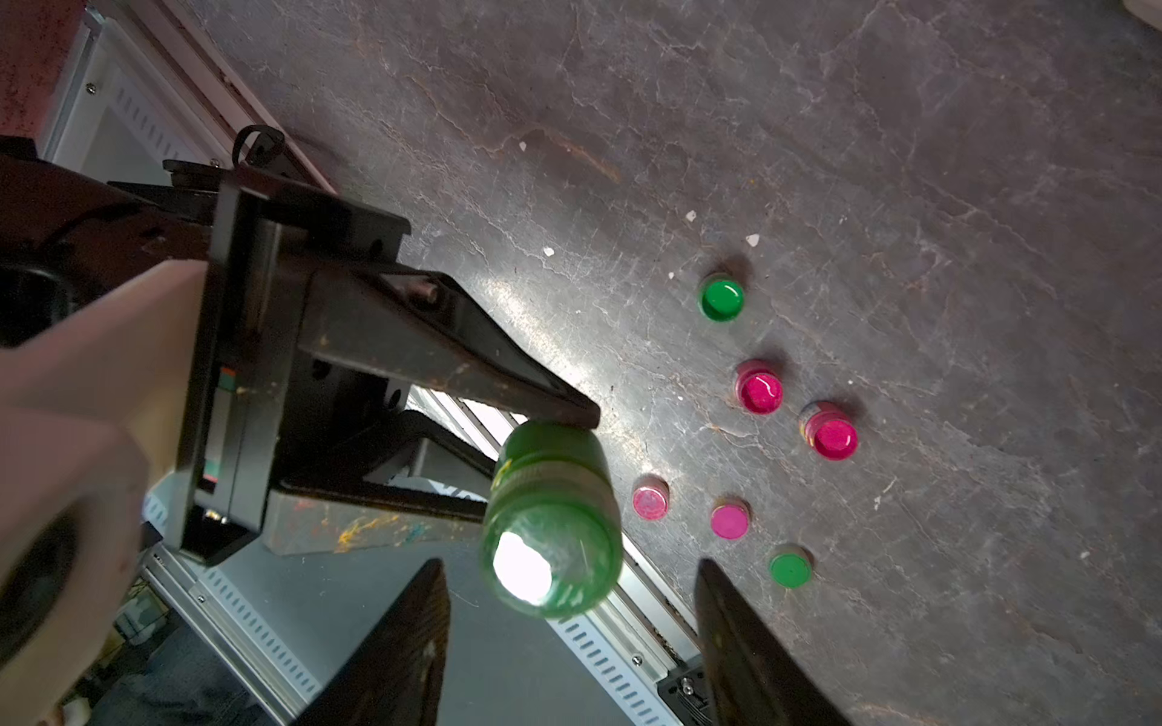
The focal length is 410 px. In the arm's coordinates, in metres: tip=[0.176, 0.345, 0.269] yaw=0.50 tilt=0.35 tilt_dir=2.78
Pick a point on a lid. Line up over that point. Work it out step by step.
Lid: pixel (652, 499)
Where the gripper would land: (576, 587)
Offset right in the image ≈ 0.009 m
Offset up in the image ≈ -0.117 m (measured in the arm's xy plane; from this camera angle, the point appears above the landing spot)
Image right, in the arm's axes = (cos(yaw), sin(yaw)) = (cos(0.50), sin(0.50)) = (0.878, 0.479)
Image up, in the arm's axes = (-sin(yaw), cos(yaw)) = (-0.479, 0.878)
Move = offset right × image right + offset up × image up = 0.009 × (0.878, 0.479) + (-0.117) × (-0.479, 0.878) = (0.064, -0.098) m
Goal = tip + move = (0.176, 0.345) + (0.064, -0.098) = (0.240, 0.247) m
Distance to move = √(0.064² + (-0.098)²) = 0.117 m
Lined up before the move (within 0.02 m)? 0.117 ≥ 0.02, so no
